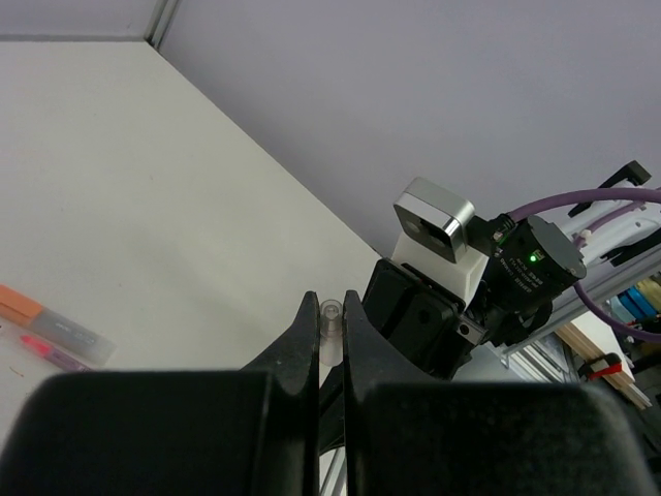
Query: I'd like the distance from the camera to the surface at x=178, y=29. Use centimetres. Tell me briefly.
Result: Measured from the camera, the surface at x=178, y=29 is 83.6cm away.
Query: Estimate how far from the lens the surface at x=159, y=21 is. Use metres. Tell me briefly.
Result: The surface at x=159, y=21 is at a depth of 0.826m.
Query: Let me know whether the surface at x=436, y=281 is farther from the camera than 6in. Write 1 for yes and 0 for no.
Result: 1
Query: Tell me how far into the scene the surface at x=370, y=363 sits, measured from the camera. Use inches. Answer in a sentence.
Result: The estimated depth of the surface at x=370, y=363 from the camera is 3.3in.
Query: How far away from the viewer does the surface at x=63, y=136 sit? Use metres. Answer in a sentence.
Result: The estimated depth of the surface at x=63, y=136 from the camera is 0.526m.
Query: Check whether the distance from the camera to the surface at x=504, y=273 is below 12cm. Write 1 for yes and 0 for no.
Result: 0
